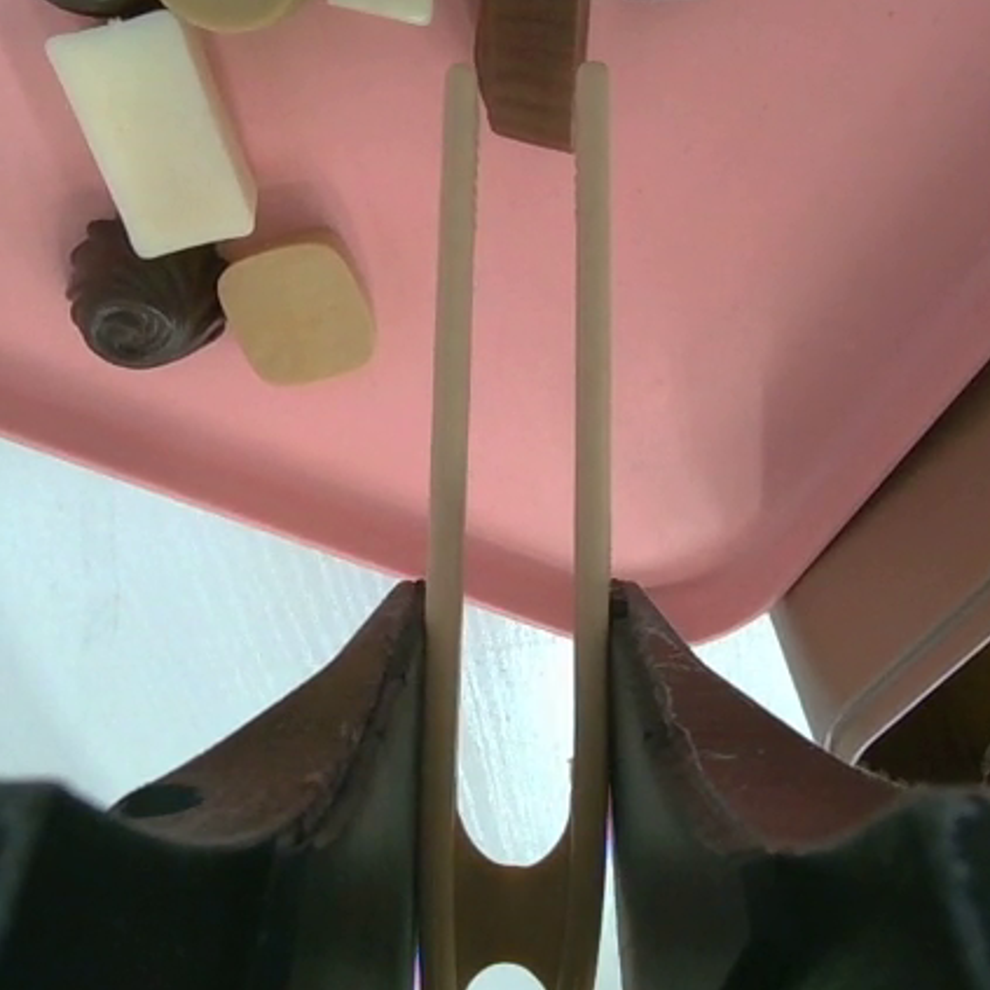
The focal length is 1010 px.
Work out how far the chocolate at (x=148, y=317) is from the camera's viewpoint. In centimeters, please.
17.7
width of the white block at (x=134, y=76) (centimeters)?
2.2
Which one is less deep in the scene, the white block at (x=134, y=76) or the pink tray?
white block
